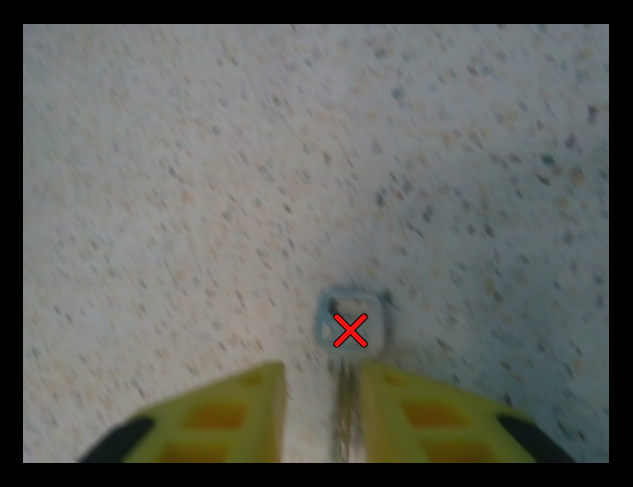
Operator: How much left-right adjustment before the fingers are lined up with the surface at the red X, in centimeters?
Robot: 0.9 cm right
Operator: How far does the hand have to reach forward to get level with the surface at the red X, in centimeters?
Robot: 2.3 cm
